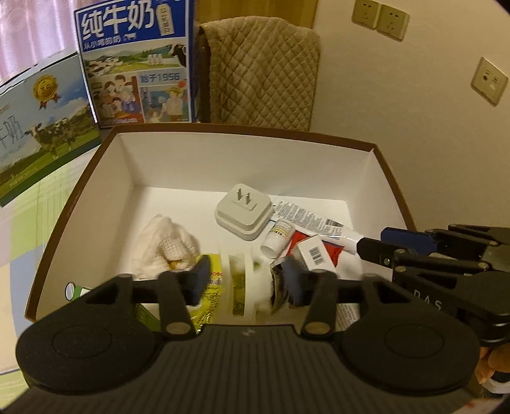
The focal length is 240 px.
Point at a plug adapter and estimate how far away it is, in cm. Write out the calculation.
Pixel: (243, 215)
Opposite edges: (222, 198), (267, 224)
Apparent span = √((267 − 222)² + (224 − 198)²) = 52 px
Actual span ≈ 6.7 cm
Distance = focal length × actual span / apparent span = 240 × 6.7 / 52 = 30.9 cm
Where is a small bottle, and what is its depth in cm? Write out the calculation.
Pixel: (277, 236)
Opposite edges: (267, 257), (287, 221)
Apparent span = √((287 − 267)² + (257 − 221)²) = 41 px
Actual span ≈ 5.3 cm
Distance = focal length × actual span / apparent span = 240 × 5.3 / 41 = 31.0 cm
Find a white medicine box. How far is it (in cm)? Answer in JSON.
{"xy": [314, 251], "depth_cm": 23.6}
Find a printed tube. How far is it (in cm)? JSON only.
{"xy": [306, 220], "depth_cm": 32.4}
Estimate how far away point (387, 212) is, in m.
0.243
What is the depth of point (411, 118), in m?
0.512
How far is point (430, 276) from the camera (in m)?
0.097
